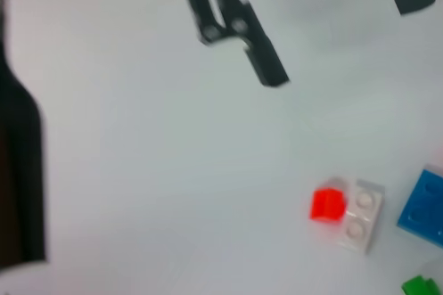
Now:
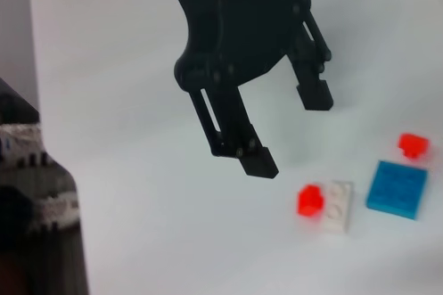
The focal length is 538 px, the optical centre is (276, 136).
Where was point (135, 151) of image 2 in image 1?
[119, 94]
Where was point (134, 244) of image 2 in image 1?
[109, 217]
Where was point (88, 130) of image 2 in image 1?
[64, 53]
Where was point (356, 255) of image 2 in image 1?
[374, 286]
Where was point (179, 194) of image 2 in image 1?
[169, 163]
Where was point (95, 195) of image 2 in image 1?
[67, 143]
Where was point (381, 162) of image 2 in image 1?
[425, 171]
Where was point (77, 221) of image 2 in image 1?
hidden
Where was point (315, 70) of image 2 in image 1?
moved
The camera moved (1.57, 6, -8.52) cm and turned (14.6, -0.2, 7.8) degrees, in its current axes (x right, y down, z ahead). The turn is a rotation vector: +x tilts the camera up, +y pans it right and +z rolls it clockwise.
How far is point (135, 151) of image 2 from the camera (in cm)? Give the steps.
In image 1: (119, 94)
Lens distortion: small
With the camera's turn undone = (119, 94) rotated by (-14.6, 0.2, -7.8) degrees = (123, 254)
Disparity in y = 254 - 151 = 103 px
Pixels from centre = 254 - 136 = 118 px
Depth = (focal length · move down - pixels from centre · move ahead) / disparity = (538 · 6 - 118 · (-8.52)) / 103 = (3228 - (-1005.36)) / 103 = 4233.36 / 103 = 41.1 cm
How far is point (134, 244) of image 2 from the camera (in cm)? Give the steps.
In image 1: (109, 217)
Lens distortion: small
With the camera's turn undone = (109, 217) rotated by (-14.6, 0.2, -7.8) degrees = (121, 390)
Disparity in y = 390 - 244 = 146 px
Pixels from centre = 390 - 136 = 254 px
Depth = (focal length · move down - pixels from centre · move ahead) / disparity = (538 · 6 - 254 · (-8.52)) / 146 = (3228 - (-2164.08)) / 146 = 5392.08 / 146 = 36.9 cm
